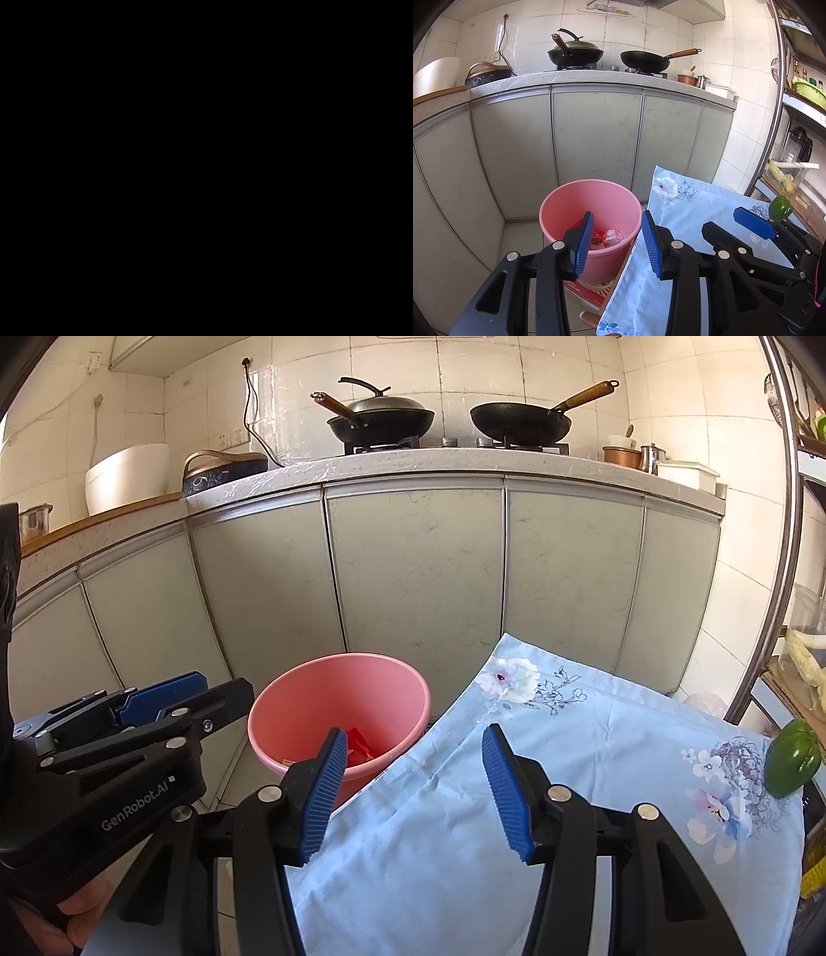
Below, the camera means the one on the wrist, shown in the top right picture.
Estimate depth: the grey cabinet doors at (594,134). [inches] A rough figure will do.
Maybe 26 in.
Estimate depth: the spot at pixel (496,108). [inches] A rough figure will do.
Maybe 18 in.
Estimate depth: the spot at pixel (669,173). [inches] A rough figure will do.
Maybe 19 in.
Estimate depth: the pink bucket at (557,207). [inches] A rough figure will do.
Maybe 15 in.
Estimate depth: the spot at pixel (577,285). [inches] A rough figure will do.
Maybe 15 in.
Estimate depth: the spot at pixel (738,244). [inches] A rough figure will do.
Maybe 3 in.
